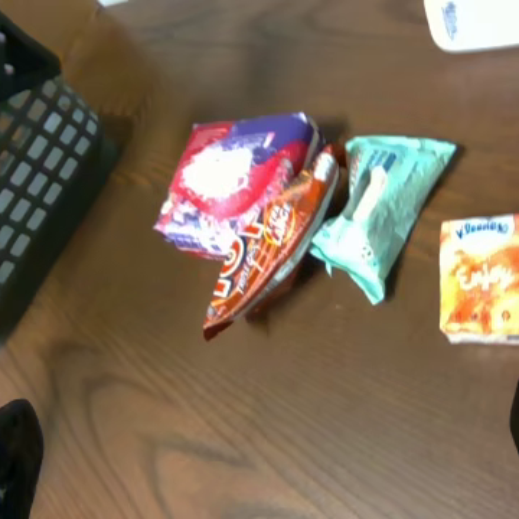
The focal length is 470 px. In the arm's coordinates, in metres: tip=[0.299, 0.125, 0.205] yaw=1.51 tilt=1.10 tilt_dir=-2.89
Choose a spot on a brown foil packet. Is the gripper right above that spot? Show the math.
Brown foil packet: at (271, 244)
Where the gripper would land: (469, 513)
Gap right in the picture ~ -0.085 m
Gap up in the picture ~ 0.168 m
Picture right, in the arm's axes = (cos(yaw), sin(yaw)) = (cos(1.51), sin(1.51)) = (0.061, 0.998)
Picture up, in the arm's axes = (-sin(yaw), cos(yaw)) = (-0.998, 0.061)
Move = gap right * picture right + gap up * picture up = -0.085 * (0.061, 0.998) + 0.168 * (-0.998, 0.061) = (-0.173, -0.075) m
Goal = tip + move = (0.299, 0.125) + (-0.173, -0.075) = (0.126, 0.050) m
Length of the move = sqrt((-0.173)**2 + (-0.075)**2) = 0.189 m
Lined up (within 0.02 m)? 0.189 >= 0.02, so no
